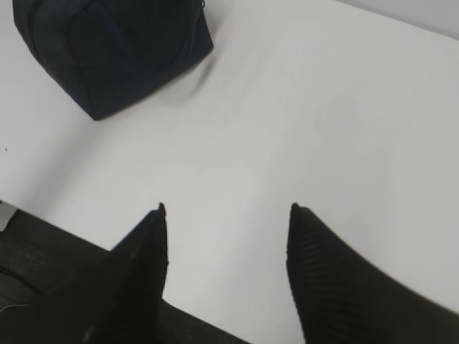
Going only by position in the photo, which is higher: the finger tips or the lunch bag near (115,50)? The lunch bag near (115,50).
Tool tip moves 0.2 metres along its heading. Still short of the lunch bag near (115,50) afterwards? Yes.
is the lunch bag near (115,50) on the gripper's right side No.
